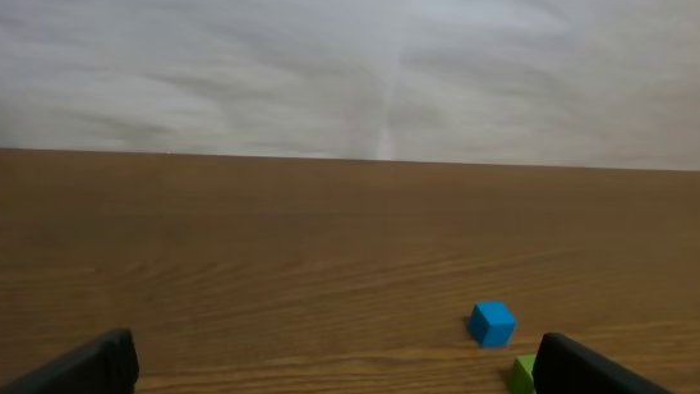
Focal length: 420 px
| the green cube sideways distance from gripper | right 0.133 meters |
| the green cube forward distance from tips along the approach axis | 0.156 meters |
